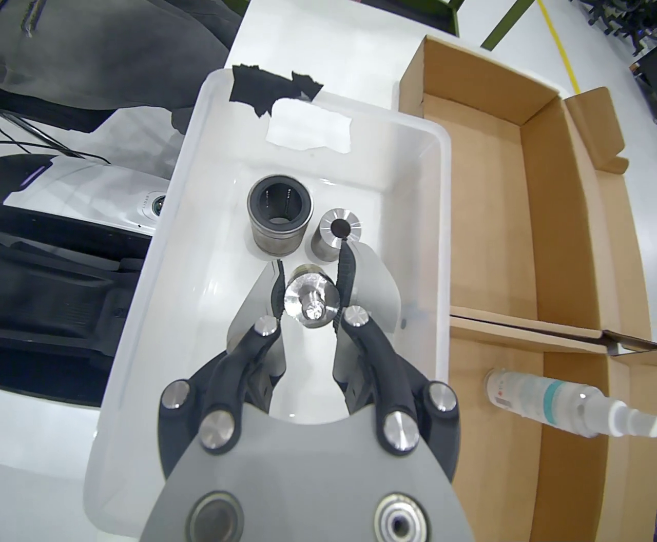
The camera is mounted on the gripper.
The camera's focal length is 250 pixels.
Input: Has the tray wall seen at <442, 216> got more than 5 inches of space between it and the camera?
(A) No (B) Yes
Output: (B) Yes
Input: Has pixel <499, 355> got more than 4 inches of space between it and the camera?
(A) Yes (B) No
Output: (A) Yes
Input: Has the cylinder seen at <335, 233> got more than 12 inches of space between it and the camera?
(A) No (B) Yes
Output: (A) No
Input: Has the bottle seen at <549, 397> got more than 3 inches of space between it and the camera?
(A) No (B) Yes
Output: (B) Yes
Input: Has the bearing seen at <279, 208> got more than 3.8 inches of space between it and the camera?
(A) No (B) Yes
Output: (B) Yes
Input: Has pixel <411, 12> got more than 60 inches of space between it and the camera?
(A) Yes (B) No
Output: (B) No
